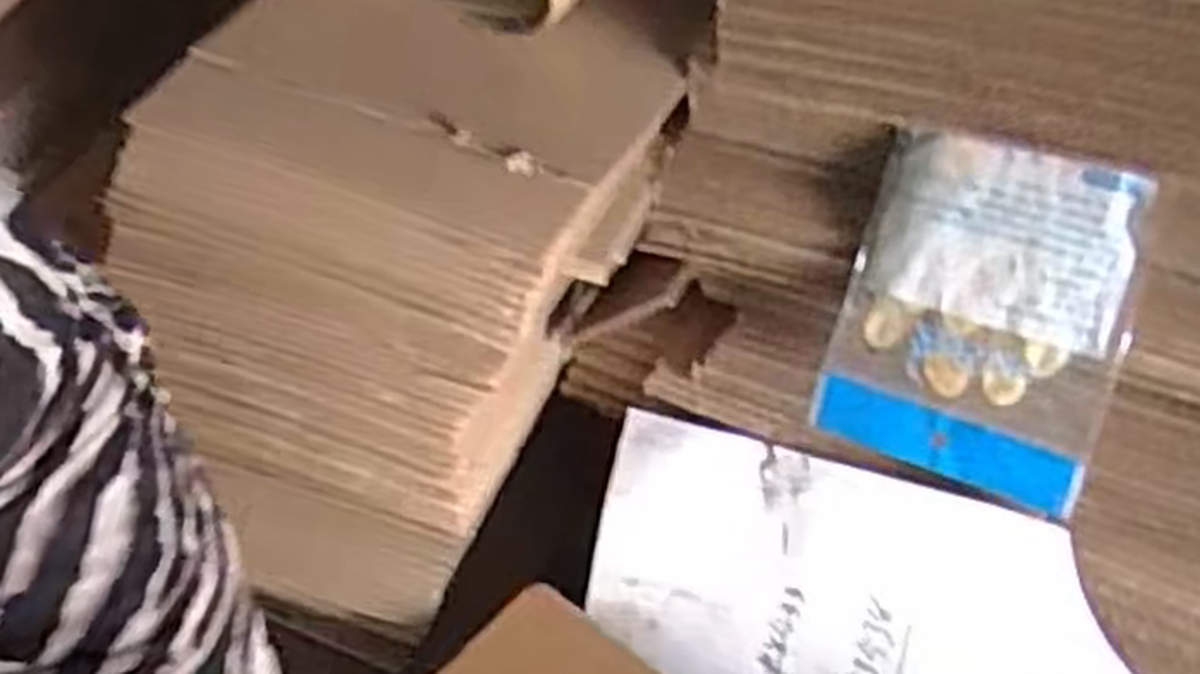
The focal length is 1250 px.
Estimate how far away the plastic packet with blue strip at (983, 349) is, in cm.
63.9
